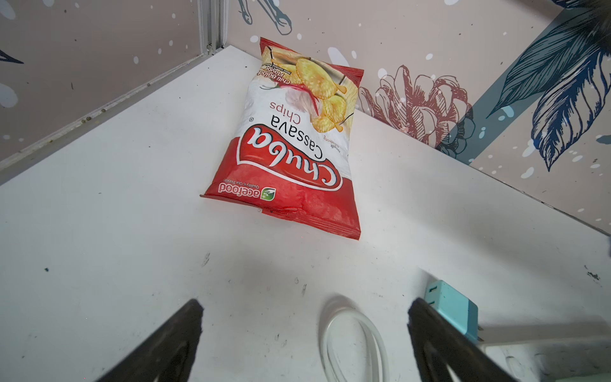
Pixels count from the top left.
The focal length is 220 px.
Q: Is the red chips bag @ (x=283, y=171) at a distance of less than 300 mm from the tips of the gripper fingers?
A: yes
